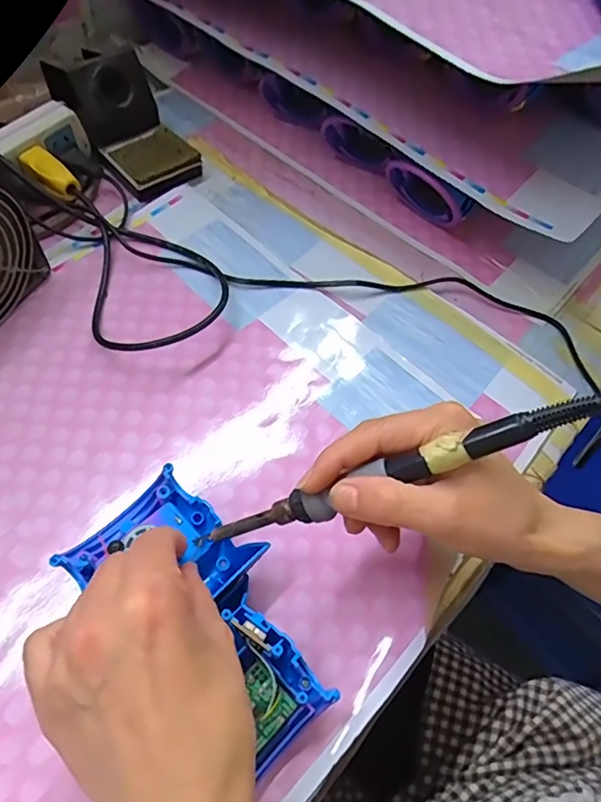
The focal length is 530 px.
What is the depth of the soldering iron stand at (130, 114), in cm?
47.4
